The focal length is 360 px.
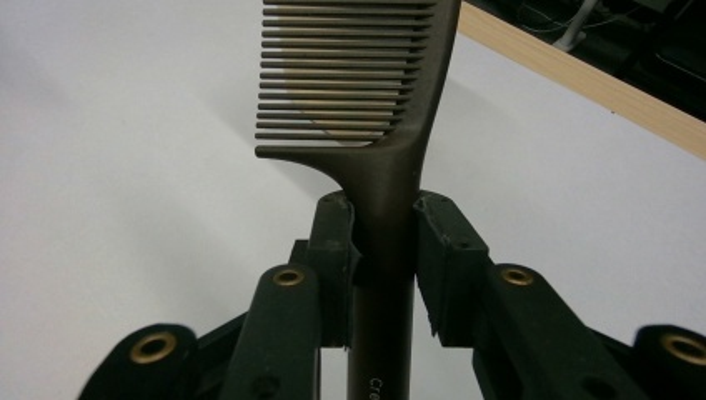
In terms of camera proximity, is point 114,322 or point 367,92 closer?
point 367,92

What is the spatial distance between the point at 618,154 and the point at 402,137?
0.950 ft

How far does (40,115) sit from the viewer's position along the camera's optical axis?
26.8 centimetres

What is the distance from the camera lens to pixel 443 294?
72 millimetres

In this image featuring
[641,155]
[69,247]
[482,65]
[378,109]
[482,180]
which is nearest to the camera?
[378,109]

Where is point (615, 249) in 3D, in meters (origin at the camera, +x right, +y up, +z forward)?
(0.176, -0.033, 0.241)

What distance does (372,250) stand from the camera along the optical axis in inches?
3.33

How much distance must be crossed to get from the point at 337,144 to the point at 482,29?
403 mm

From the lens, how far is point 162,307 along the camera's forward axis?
199 millimetres

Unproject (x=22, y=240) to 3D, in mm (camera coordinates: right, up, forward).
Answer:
(-196, -25, 214)

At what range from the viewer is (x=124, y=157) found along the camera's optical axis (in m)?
0.253

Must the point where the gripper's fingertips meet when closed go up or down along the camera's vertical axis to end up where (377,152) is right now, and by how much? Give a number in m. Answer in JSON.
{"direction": "up", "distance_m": 0.017}

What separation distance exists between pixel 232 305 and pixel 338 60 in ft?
0.540

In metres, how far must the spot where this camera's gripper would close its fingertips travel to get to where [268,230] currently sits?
0.133

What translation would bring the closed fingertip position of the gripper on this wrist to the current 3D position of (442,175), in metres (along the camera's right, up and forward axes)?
(0.056, 0.024, 0.151)

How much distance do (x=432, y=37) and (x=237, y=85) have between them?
25.6 centimetres

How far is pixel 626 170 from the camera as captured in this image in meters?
0.278

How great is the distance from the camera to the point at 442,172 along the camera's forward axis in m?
0.265

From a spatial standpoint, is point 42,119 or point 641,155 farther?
point 641,155

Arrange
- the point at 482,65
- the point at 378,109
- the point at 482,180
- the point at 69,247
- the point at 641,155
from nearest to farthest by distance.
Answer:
the point at 378,109
the point at 69,247
the point at 482,180
the point at 641,155
the point at 482,65

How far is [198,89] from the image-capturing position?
295mm

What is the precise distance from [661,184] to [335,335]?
315 mm

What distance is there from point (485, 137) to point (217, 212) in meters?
0.208

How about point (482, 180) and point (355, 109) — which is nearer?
point (355, 109)

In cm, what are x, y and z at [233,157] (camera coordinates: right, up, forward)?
(-8.5, 3.0, 25.9)

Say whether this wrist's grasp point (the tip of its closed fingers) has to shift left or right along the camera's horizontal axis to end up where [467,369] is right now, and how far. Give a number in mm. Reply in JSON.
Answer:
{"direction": "right", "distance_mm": 52}

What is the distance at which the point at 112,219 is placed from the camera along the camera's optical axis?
0.226m
